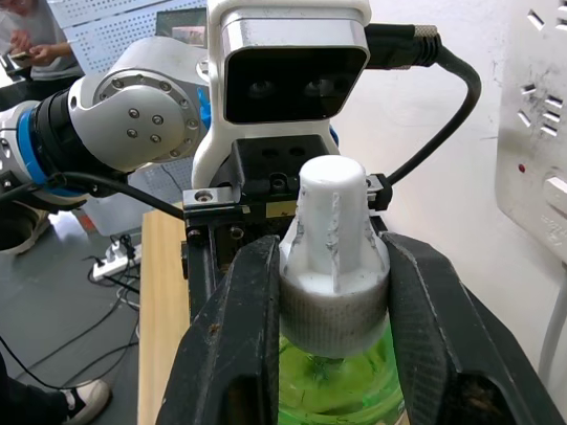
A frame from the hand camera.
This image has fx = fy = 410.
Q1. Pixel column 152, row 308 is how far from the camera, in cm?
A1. About 47.1 cm

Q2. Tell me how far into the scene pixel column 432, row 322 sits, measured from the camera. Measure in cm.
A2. About 6.5 cm

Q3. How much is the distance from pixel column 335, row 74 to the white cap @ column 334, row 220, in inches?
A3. About 2.6 in

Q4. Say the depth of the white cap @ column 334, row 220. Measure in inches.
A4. About 3.2 in

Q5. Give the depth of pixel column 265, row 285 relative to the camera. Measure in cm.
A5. About 7.5 cm

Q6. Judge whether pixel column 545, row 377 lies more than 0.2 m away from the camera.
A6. Yes

